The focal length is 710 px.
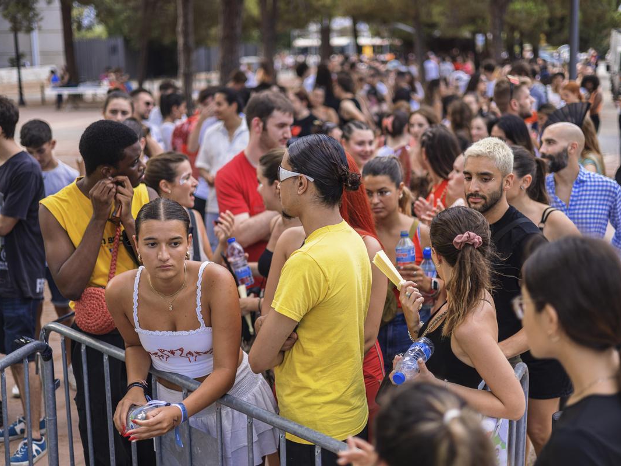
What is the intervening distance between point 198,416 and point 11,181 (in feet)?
8.22

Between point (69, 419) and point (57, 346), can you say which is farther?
point (57, 346)

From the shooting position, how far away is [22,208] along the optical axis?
4952 millimetres

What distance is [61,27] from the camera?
38.9 m

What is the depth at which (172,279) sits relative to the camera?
3.22 m

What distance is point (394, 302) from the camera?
4230 mm

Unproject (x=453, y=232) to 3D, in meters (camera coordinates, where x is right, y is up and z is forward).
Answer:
(0.61, 0.00, 3.04)

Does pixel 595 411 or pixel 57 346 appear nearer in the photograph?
pixel 595 411

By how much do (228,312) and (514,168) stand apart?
2.09m

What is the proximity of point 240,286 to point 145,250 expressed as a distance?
1581mm

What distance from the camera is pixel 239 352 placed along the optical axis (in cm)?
337

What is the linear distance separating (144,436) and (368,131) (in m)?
4.41

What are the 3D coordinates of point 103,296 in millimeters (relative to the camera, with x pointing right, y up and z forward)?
(-1074, -331, 3726)

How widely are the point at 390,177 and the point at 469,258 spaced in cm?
171

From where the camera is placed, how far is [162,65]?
1706 inches

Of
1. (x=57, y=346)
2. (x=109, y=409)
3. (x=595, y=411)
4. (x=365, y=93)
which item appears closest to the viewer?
(x=595, y=411)

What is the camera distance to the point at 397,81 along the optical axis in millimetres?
18633

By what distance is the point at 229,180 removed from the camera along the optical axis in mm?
5278

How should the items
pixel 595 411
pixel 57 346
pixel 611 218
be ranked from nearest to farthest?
pixel 595 411
pixel 611 218
pixel 57 346

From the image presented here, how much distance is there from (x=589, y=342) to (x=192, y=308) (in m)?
1.84

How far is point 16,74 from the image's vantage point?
1312 inches

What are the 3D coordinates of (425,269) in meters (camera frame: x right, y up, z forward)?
(0.71, -0.23, 4.40)

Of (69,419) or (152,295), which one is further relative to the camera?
(69,419)
